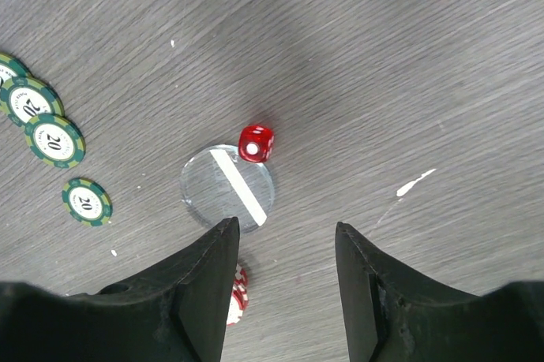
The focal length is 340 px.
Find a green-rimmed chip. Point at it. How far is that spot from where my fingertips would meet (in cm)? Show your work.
Where the fingertips would meet: pixel (284, 229), depth ≈ 14.9 cm
Green-rimmed chip: pixel (86, 199), depth ≈ 25.3 cm
Forward = object depth - fingertip depth = 25.3 - 14.9 = 10.4 cm
Right of the fingertips ≈ -15.0 cm
Down from the fingertips ≈ -1.0 cm
Straight-line distance = sqrt(forward^2 + right^2 + down^2) = sqrt(10.4^2 + (-15.0)^2 + (-1.0)^2) = 18.3 cm
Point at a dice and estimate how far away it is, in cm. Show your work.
Location: (256, 141)
Edge pixels: (252, 162), (259, 125)
Span in pixels = sqrt((259 - 252)^2 + (162 - 125)^2) = 38 px
Actual span ≈ 2.3 cm
Distance from the camera = focal length * actual span / span in pixels = 340 * 2.3 / 38 = 20.6 cm
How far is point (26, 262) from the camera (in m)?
0.299
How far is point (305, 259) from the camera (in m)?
0.245
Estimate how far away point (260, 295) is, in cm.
26.7
